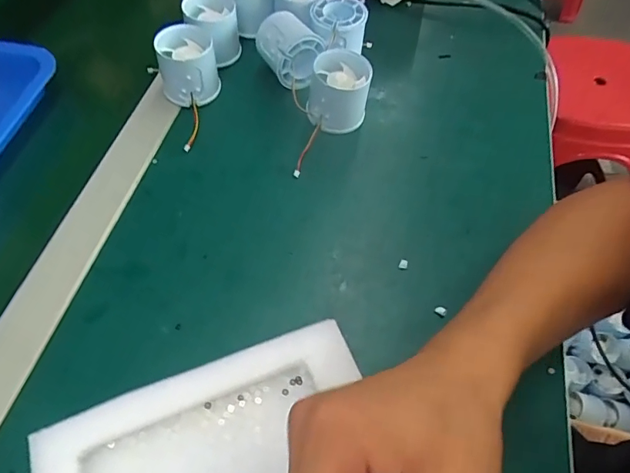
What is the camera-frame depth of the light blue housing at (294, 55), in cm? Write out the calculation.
Opposite edges: (258, 28), (312, 72)
Actual span parallel to the image plane ~ 6.8 cm
Apparent span = sqrt((312 - 258)**2 + (72 - 28)**2) = 70 px
Focal length ~ 470 px
Distance from the camera = focal length * actual span / apparent span = 470 * 6.8 / 70 = 45.7 cm
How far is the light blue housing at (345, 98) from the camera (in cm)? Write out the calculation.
Opposite edges: (340, 48), (340, 134)
Actual span parallel to the image plane ~ 7.8 cm
Apparent span = 134 - 48 = 86 px
Distance from the camera = focal length * actual span / apparent span = 470 * 7.8 / 86 = 42.6 cm
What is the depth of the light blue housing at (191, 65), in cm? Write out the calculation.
Opposite edges: (182, 23), (199, 106)
Actual span parallel to the image plane ~ 8.0 cm
Apparent span = sqrt((199 - 182)**2 + (106 - 23)**2) = 85 px
Distance from the camera = focal length * actual span / apparent span = 470 * 8.0 / 85 = 44.2 cm
